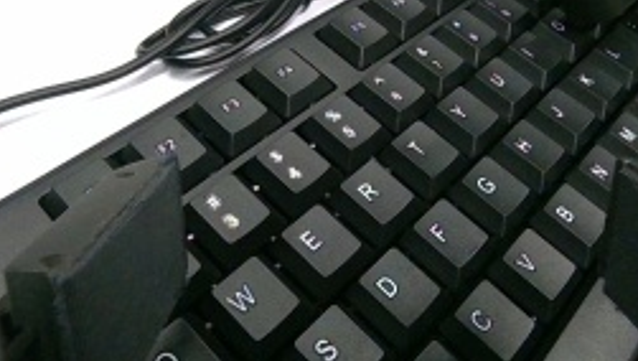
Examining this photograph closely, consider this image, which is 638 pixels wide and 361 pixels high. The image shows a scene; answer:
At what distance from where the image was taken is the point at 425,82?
0.514ft

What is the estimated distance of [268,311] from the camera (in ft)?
0.371

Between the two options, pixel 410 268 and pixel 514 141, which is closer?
pixel 410 268

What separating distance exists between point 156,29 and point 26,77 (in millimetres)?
42

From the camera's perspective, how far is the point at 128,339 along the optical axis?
0.077 metres

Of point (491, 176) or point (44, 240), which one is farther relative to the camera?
point (491, 176)

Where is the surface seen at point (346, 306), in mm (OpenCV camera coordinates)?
(6, 27, 120)

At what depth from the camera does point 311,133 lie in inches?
5.59

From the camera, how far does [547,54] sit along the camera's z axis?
166mm

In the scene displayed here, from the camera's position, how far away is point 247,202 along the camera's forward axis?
0.413ft

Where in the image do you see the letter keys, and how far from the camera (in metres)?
(385,288), 0.119 metres

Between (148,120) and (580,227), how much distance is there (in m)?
0.110

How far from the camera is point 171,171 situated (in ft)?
0.300

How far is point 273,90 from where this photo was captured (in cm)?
14.6

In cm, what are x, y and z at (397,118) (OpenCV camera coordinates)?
(2.1, -1.7, 14.6)

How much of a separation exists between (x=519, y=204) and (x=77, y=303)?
0.343 ft

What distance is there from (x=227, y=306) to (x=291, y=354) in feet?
0.052

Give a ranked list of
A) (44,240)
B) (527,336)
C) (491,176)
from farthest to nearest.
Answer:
(491,176) > (527,336) > (44,240)
